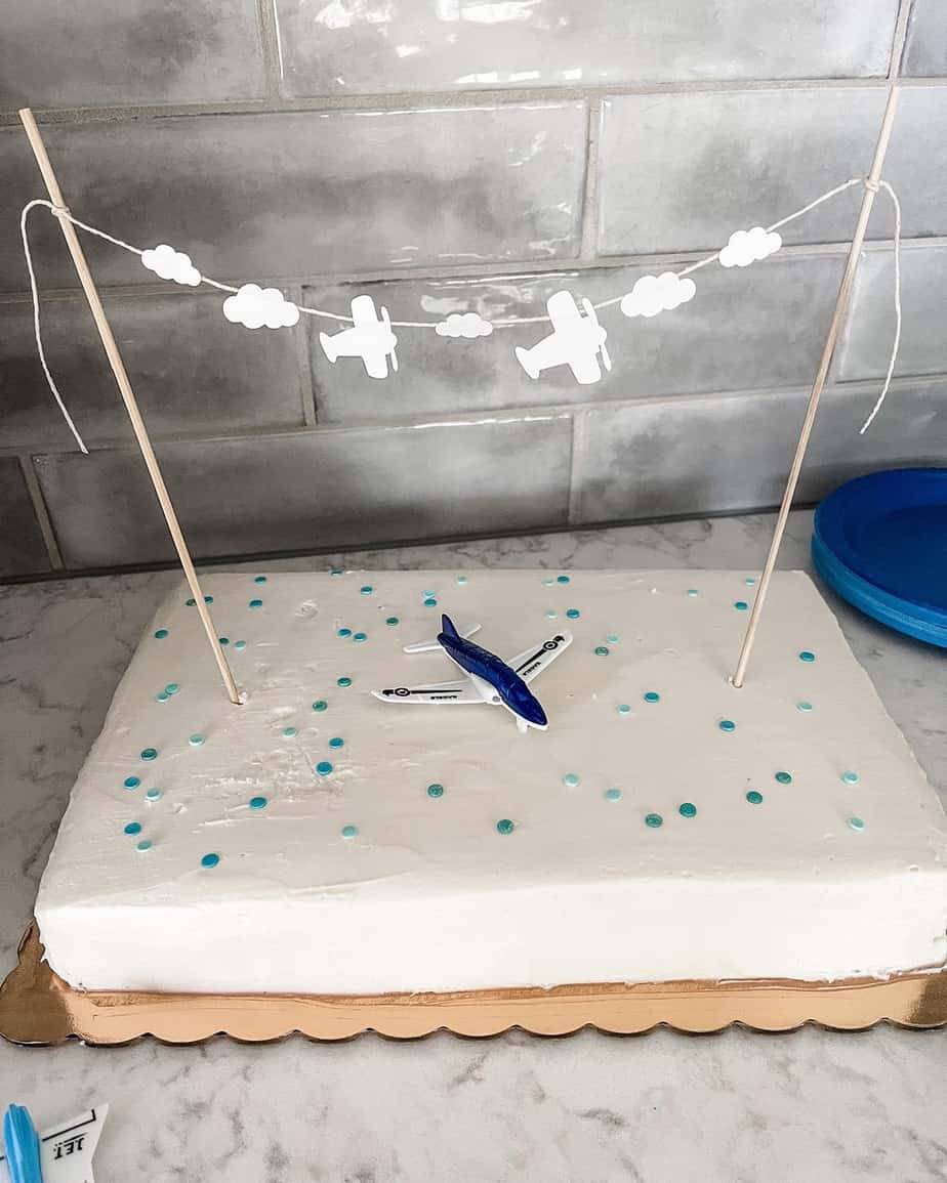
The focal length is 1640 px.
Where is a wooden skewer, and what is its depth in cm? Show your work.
Pixel: (820, 379)
Edge pixels: (735, 681), (896, 85)
Apparent size = √((896 - 735)² + (681 - 85)²) = 617 px
Actual size ≈ 25.9 cm
Distance = focal length × actual size / apparent size = 1640 × 25.9 / 617 = 68.8 cm
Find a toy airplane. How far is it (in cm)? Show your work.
Pixel: (483, 676)
Edge pixels: (374, 689), (549, 664)
Apparent size = √((549 - 374)² + (689 - 664)²) = 177 px
Actual size ≈ 8.0 cm
Distance = focal length × actual size / apparent size = 1640 × 8.0 / 177 = 74.1 cm
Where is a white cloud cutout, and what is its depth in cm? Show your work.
Pixel: (260, 307)
Edge pixels: (223, 303), (298, 313)
Apparent size = √((298 - 223)² + (313 - 303)²) = 76 px
Actual size ≈ 3.2 cm
Distance = focal length × actual size / apparent size = 1640 × 3.2 / 76 = 69.1 cm
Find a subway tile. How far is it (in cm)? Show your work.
Pixel: (642, 350)
Edge pixels: (315, 365), (826, 318)
Apparent size = √((826 - 315)² + (365 - 318)²) = 513 px
Actual size ≈ 29.0 cm
Distance = focal length × actual size / apparent size = 1640 × 29.0 / 513 = 92.7 cm
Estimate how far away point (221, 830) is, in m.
0.69
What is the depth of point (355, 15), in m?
0.81
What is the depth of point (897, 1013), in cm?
68.9
